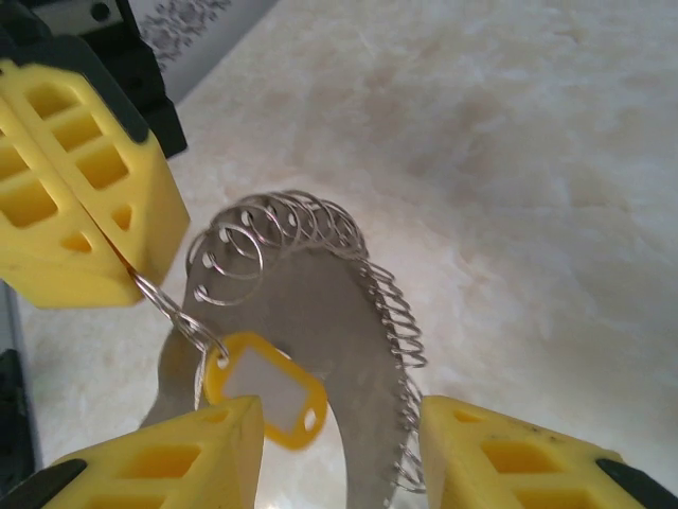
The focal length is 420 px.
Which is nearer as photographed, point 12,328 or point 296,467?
point 296,467

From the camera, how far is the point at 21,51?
0.354 feet

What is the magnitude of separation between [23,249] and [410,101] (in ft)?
1.211

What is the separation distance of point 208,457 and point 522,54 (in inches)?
15.95

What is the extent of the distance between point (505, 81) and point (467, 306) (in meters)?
0.211

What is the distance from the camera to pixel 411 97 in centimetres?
40.2

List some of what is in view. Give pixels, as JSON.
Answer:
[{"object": "key", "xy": [266, 390]}, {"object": "keyring", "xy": [318, 286]}]

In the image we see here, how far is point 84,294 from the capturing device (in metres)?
0.104

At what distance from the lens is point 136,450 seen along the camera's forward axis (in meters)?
0.069

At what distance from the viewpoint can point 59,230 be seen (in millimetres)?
96

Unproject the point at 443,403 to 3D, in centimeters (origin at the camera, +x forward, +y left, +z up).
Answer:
(8.4, -2.1, -2.9)

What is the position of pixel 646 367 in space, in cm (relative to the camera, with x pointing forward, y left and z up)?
(20.9, -15.6, -5.5)

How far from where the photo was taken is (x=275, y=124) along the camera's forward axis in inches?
19.38

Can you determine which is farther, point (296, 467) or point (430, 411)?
point (296, 467)

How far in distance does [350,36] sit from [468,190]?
314mm

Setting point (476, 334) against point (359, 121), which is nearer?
point (476, 334)

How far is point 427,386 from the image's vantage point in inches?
10.09

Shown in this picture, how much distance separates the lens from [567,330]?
235 mm
